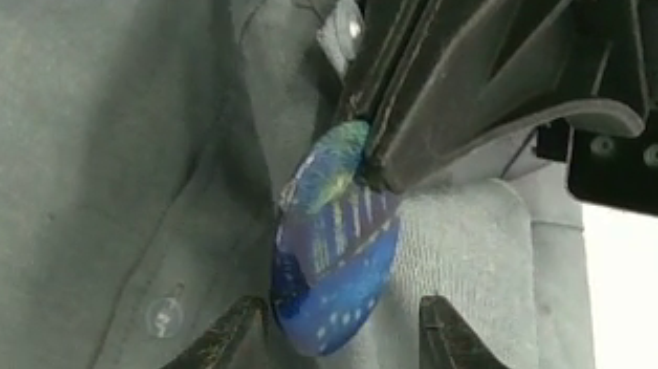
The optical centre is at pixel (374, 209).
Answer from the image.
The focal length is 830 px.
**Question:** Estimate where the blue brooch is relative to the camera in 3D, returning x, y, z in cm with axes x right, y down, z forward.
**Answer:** (-0.6, 0.4, 14.5)

